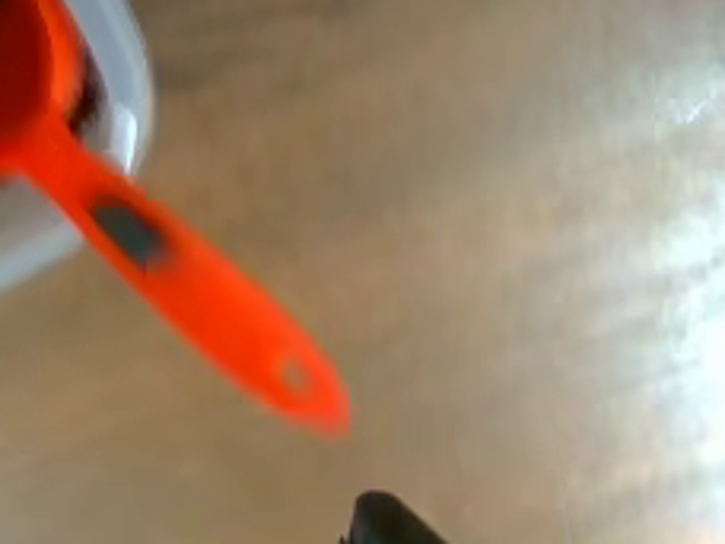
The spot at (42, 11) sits 233 millimetres from the camera.
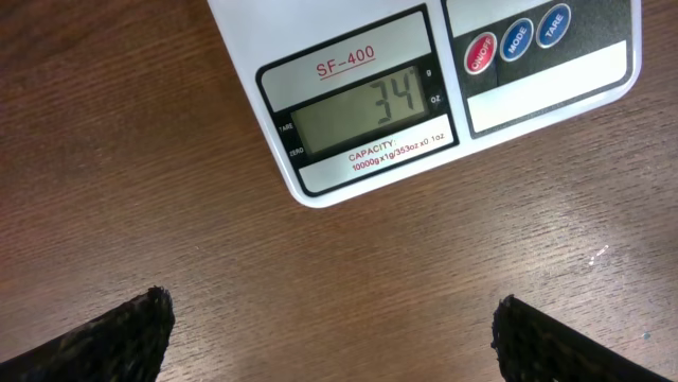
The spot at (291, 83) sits 133 millimetres from the camera.
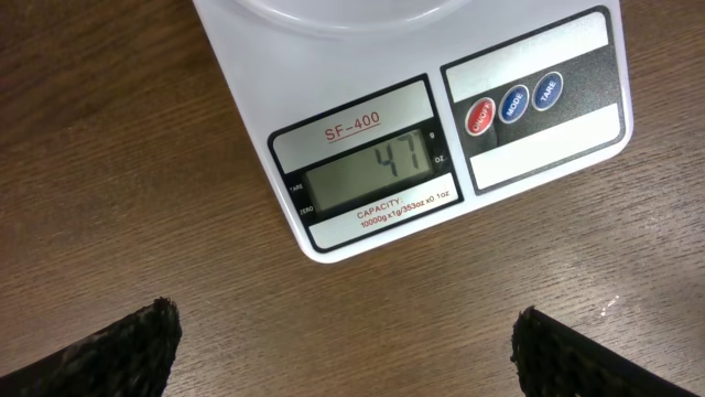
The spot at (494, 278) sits 178 millimetres from the camera.
